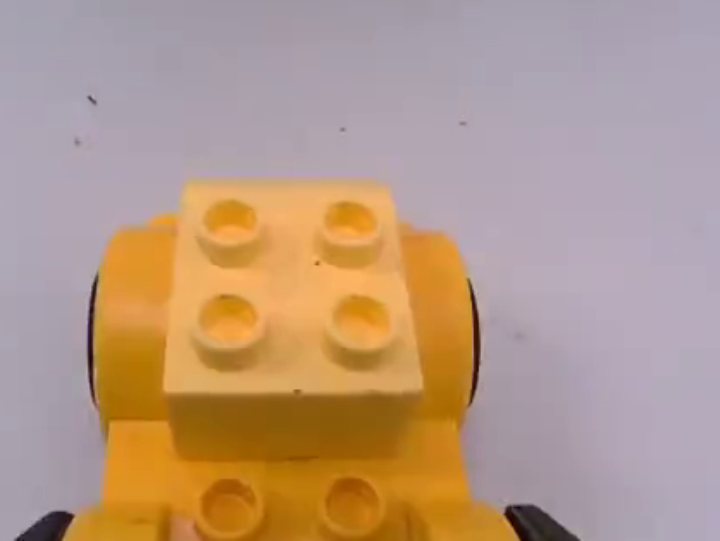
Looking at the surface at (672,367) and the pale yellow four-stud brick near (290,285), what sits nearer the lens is the pale yellow four-stud brick near (290,285).
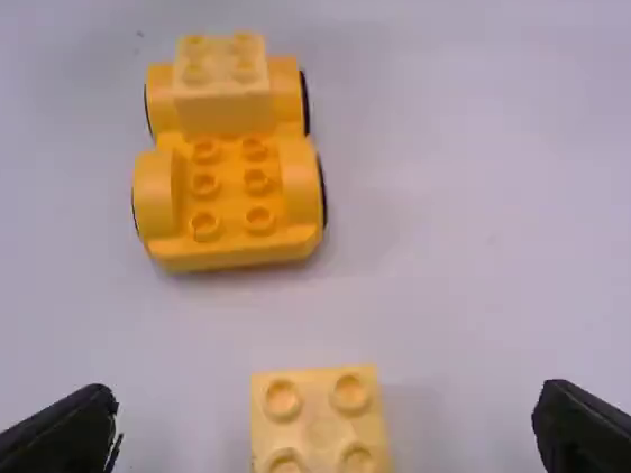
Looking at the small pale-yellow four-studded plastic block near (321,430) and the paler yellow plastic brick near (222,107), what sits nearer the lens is the small pale-yellow four-studded plastic block.
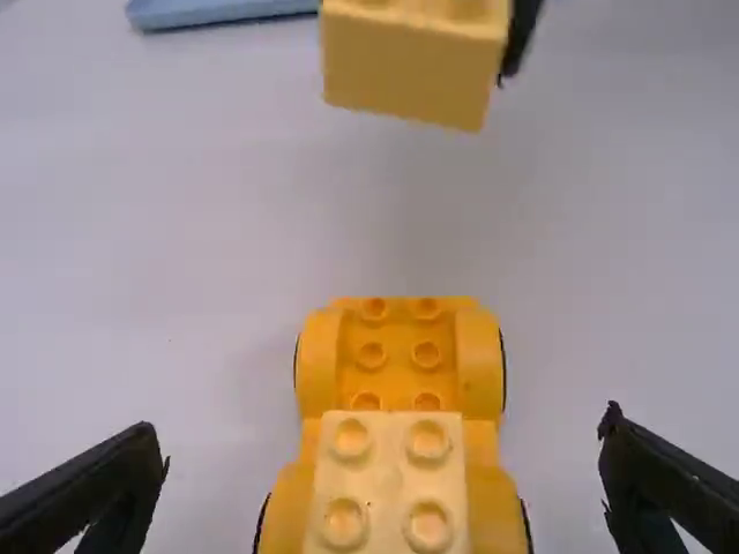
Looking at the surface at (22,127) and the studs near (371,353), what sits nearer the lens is the studs near (371,353).
